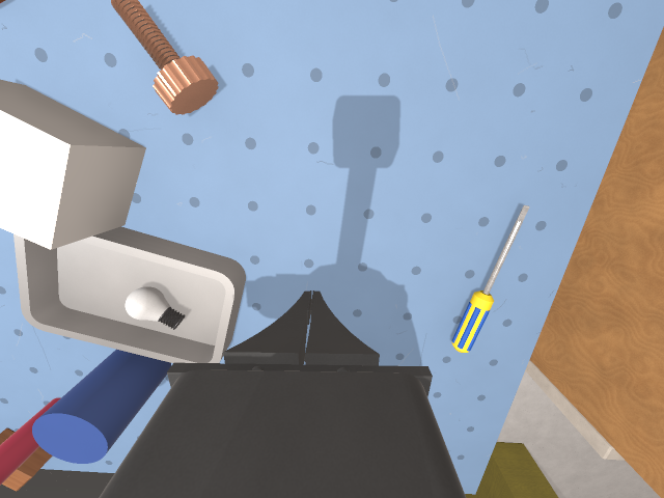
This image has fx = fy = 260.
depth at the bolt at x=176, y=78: 123 mm
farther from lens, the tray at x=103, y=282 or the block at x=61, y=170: the tray
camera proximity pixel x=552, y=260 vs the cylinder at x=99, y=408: the cylinder at x=99, y=408
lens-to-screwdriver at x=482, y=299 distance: 178 mm
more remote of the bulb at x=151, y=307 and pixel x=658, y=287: pixel x=658, y=287
